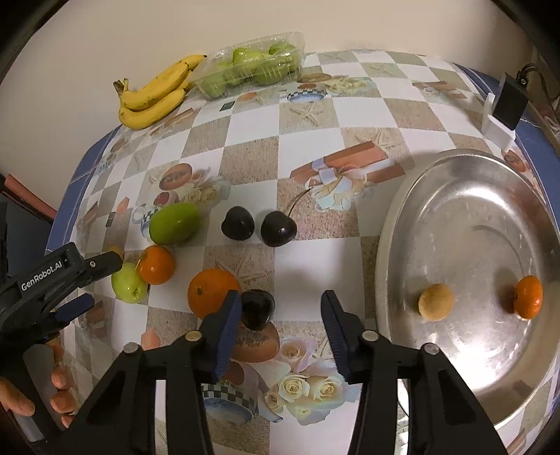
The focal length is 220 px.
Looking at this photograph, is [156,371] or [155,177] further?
[155,177]

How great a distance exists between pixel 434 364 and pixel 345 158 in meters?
0.18

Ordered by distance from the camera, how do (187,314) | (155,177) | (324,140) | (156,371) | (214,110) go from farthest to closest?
(214,110), (155,177), (324,140), (187,314), (156,371)

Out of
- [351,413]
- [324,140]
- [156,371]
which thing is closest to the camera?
[156,371]

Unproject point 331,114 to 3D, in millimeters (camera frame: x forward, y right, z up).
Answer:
(206, 59, 141)

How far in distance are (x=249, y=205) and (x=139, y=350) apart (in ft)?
0.49

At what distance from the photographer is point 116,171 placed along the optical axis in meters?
0.30

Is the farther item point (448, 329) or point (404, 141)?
point (404, 141)

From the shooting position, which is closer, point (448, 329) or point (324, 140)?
point (448, 329)

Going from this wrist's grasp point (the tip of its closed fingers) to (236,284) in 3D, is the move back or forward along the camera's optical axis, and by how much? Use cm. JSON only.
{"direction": "forward", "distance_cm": 2.1}

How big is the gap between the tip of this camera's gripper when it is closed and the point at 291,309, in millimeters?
25

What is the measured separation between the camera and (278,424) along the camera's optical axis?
0.12 m

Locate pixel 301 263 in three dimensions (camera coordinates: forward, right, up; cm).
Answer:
(16.0, 1.7, -1.7)

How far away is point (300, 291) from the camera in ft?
0.50

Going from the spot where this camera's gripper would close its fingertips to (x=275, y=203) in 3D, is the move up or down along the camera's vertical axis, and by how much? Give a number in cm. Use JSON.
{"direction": "up", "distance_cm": 6.8}

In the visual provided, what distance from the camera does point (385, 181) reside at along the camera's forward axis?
0.17 metres

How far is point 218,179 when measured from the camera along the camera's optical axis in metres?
0.21

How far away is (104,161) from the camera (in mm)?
345

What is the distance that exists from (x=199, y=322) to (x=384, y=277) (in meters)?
0.14

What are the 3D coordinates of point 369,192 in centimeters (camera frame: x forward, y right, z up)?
(16.5, 7.6, 4.0)

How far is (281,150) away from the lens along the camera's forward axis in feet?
0.67

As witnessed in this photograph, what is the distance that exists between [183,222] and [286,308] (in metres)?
0.11

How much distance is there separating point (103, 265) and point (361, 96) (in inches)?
12.81

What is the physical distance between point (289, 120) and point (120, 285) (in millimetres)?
246

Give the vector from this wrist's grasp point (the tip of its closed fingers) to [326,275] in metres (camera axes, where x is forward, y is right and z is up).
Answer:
(0.023, 0.033, 0.011)

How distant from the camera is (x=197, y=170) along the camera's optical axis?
226mm

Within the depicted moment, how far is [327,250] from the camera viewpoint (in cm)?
15.8
